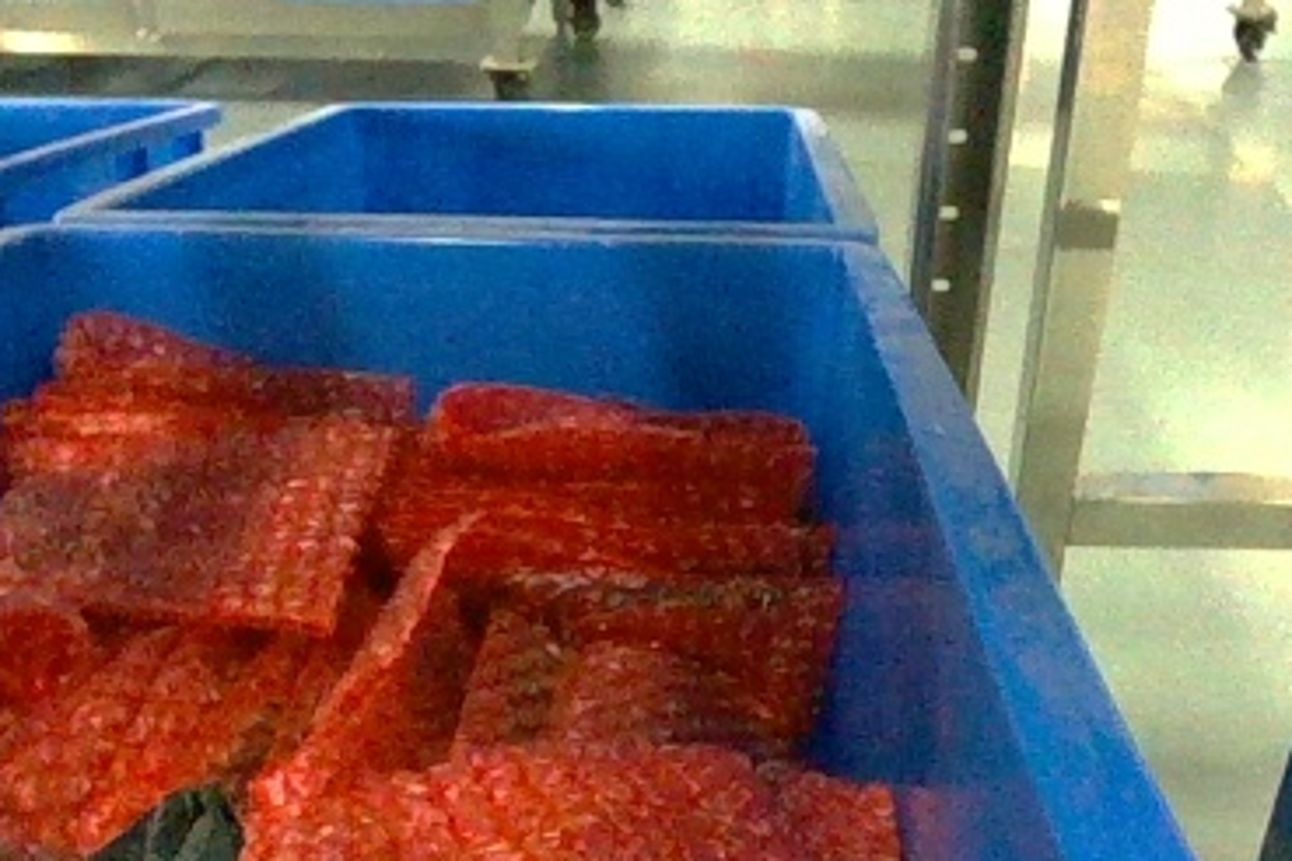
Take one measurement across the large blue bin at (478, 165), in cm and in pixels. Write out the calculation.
Physical size ≈ 34.2 cm
Opposite edges: (198, 160), (850, 173)
Size in the image = √((850 − 198)² + (173 − 160)²) = 652 px
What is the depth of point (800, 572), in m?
0.466
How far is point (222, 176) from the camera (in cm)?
74.1
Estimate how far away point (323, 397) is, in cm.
51.8
